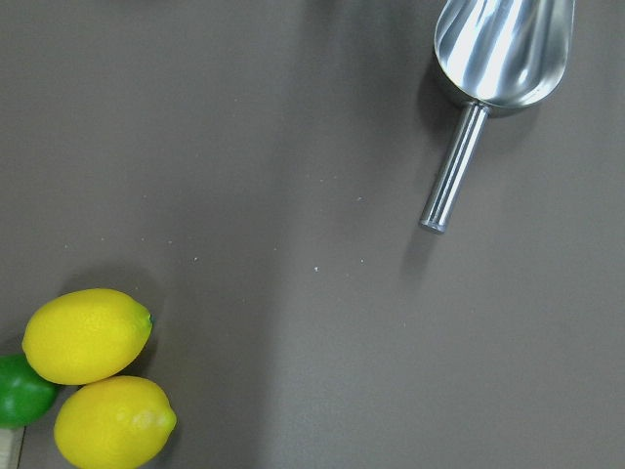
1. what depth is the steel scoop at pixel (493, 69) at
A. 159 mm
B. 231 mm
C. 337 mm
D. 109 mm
C
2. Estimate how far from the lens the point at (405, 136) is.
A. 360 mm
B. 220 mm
A
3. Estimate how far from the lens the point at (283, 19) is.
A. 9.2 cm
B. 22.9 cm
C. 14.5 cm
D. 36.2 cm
D
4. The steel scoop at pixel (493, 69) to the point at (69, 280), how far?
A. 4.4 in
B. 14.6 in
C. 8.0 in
B
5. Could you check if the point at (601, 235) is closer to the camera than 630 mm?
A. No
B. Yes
B
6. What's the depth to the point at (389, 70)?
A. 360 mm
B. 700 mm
A
